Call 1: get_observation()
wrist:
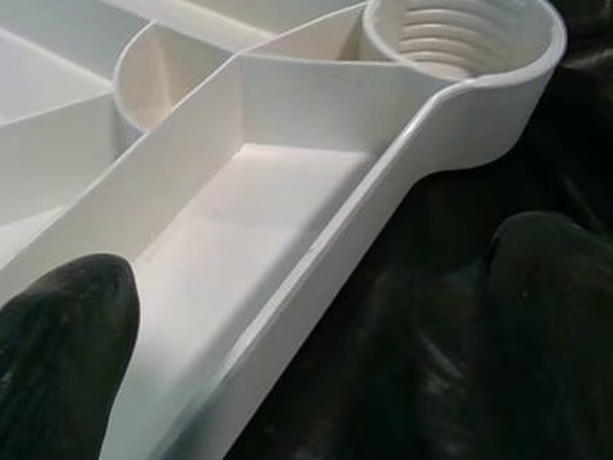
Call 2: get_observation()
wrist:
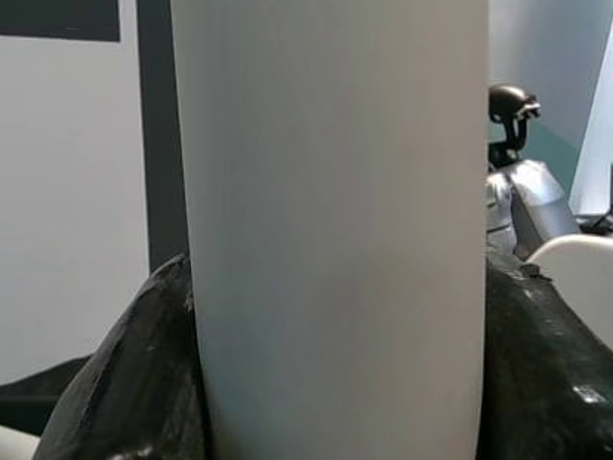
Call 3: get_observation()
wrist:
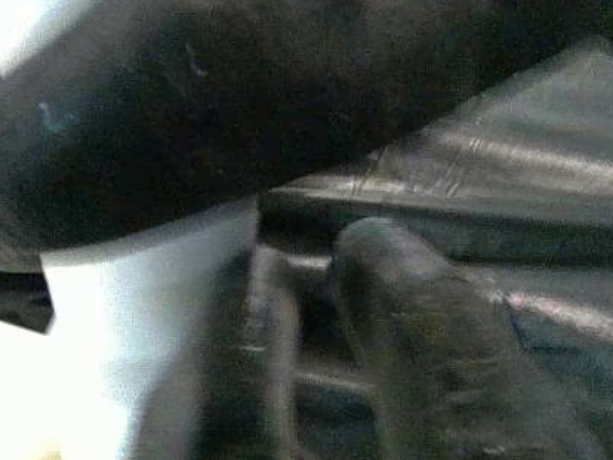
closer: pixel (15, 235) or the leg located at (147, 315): Pixel (15, 235).
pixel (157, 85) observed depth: 6cm.
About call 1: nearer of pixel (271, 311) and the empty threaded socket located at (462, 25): Pixel (271, 311).
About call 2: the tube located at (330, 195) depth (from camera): 6cm.
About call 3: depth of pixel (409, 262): 8cm.
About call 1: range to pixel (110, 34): 20cm.
